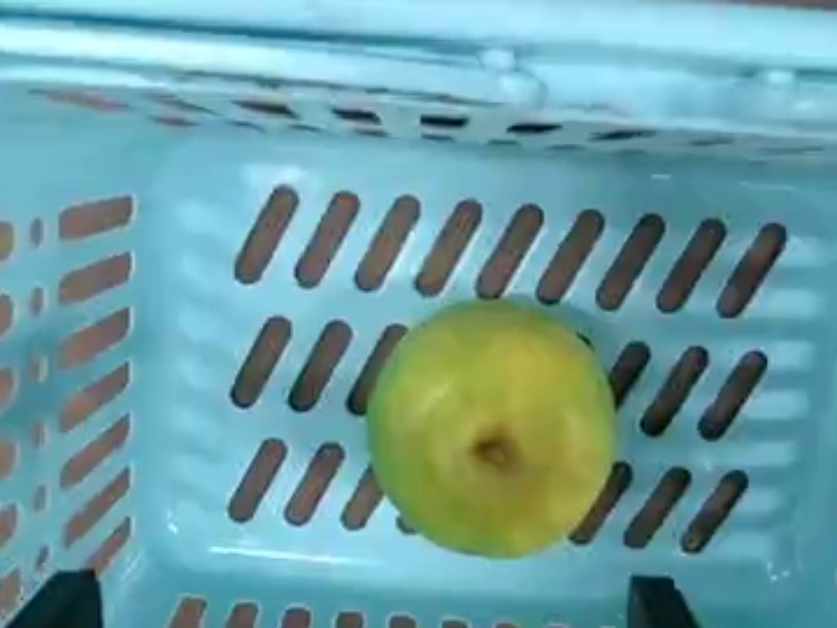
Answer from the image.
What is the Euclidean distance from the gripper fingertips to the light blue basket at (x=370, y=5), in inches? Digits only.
3.8
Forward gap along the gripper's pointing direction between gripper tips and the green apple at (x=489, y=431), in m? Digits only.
0.112
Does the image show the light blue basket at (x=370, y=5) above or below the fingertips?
above
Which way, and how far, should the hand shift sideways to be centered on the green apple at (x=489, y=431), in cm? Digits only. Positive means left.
-2.7
